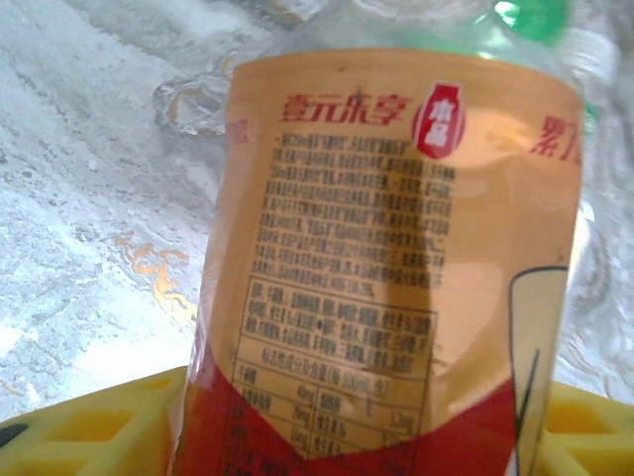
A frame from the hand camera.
Which is more close to camera, the spot at (285,314) or the spot at (121,24)? Return JSON. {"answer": "spot at (285,314)"}
Estimate depth: the spot at (504,185). In metres, please. Return JSON. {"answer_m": 0.05}
Is the spot at (16,55) nearer than 0.06 m to the camera or not? Return JSON. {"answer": false}
How much distance separates the camera from the spot at (21,274)? In metres, please. Return JSON. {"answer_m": 0.14}
What's the camera depth reading for the spot at (201,28)? In metres, please. Return JSON. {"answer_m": 0.15}
Guess how far the spot at (587,355) is from the lens. In metres, please. Return JSON. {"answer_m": 0.25}
